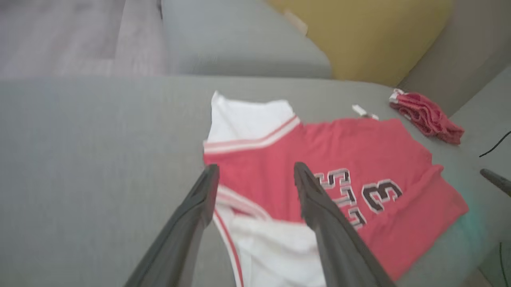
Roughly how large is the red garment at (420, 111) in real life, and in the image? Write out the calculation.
Real size ≈ 20.7 cm
Edge pixels: (395, 89), (459, 144)
Size in the image = √((459 - 395)² + (144 - 89)²) = 84 px
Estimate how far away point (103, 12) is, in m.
1.314
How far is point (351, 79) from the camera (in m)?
0.752
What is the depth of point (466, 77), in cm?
65.9
